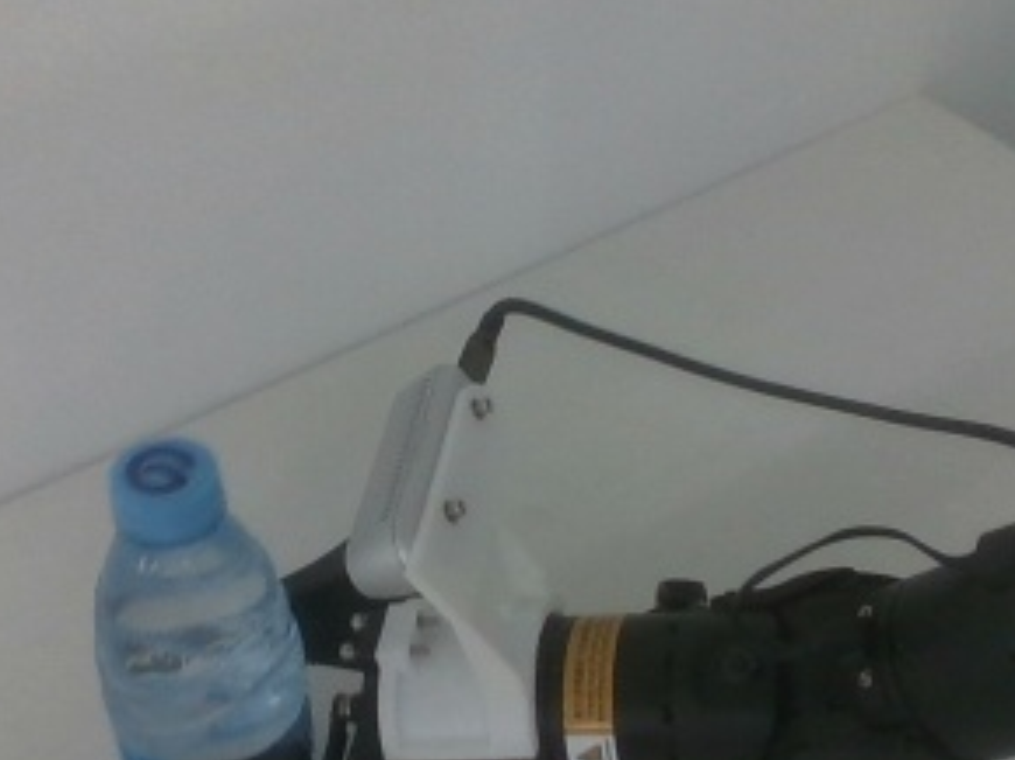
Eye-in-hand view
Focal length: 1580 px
Is the arm less likely to bump nearby things while moving the blue cap near (166,488) than while moving the bottle near (204,670)?
(a) no (b) yes
(b) yes

Which would need a smaller patch of clear table to be put down, the blue cap near (166,488) or the bottle near (204,670)?
(a) the blue cap (b) the bottle
(a) the blue cap

